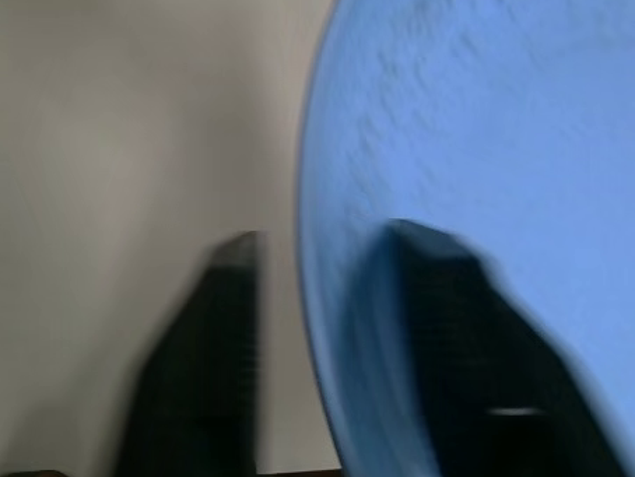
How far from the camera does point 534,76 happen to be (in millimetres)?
131

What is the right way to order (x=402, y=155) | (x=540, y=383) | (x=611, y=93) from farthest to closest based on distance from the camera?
(x=611, y=93)
(x=402, y=155)
(x=540, y=383)

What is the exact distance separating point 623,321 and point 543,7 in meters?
0.073

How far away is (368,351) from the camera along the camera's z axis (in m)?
0.088

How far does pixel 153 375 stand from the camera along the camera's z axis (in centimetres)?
6.7

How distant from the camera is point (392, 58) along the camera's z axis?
4.20 inches

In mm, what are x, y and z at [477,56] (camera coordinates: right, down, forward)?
(35, -40, 122)

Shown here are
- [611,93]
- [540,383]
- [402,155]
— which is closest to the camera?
[540,383]

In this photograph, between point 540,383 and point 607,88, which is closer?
point 540,383

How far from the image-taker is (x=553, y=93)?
13.3cm

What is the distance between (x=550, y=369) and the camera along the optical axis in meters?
0.070

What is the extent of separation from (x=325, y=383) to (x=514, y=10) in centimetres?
9.6

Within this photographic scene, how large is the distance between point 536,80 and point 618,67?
2.8 cm

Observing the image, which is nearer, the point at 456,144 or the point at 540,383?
the point at 540,383

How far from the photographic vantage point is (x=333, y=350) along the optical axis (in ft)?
0.267

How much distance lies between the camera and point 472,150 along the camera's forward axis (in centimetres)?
12.0

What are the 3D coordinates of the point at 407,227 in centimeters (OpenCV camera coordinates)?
(1.3, -0.2, 8.5)

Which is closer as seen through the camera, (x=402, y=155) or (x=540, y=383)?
(x=540, y=383)

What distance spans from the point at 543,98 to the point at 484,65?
0.72 inches

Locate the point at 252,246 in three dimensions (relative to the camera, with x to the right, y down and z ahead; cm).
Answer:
(-0.9, 0.1, 7.9)

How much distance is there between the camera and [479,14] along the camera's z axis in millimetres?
120

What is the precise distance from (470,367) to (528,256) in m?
0.058
